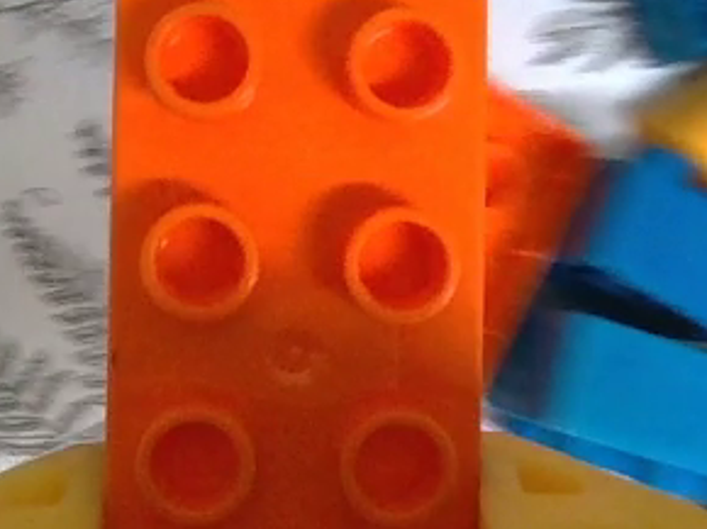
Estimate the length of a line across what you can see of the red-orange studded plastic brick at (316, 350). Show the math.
Real size ≈ 3.0 cm
Edges: (111, 348), (480, 353)
Size in the image = √((480 - 111)² + (353 - 348)²) = 369 px
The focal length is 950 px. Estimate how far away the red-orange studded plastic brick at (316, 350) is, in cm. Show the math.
Distance from the camera = focal length × real size / size in the image = 950 × 3.0 / 369 = 7.7 cm
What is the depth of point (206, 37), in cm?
7.9
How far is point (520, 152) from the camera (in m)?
0.175
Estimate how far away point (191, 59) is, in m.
0.079
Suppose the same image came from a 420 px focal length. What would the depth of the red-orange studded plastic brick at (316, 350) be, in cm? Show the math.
Distance from the camera = focal length × real size / size in the image = 420 × 3.0 / 369 = 3.4 cm
